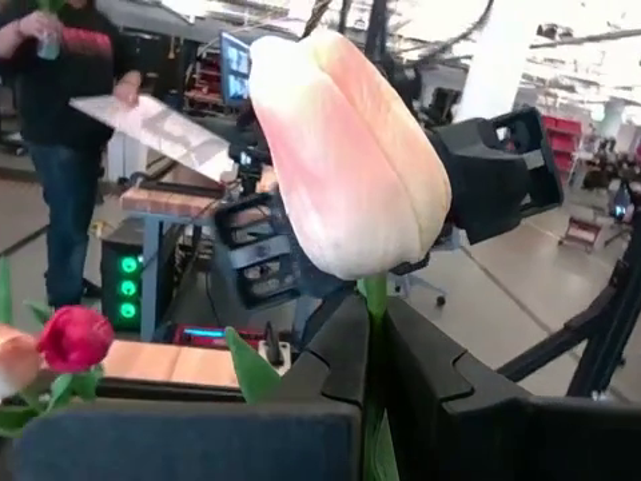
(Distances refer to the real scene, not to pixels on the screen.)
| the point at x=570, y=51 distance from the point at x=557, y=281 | 93.5 inches |
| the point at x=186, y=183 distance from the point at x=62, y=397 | 58.5 inches |
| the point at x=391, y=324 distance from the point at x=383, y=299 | 0.4 inches |
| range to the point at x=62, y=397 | 9.5 inches |
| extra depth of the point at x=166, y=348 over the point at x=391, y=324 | 23.2 inches |
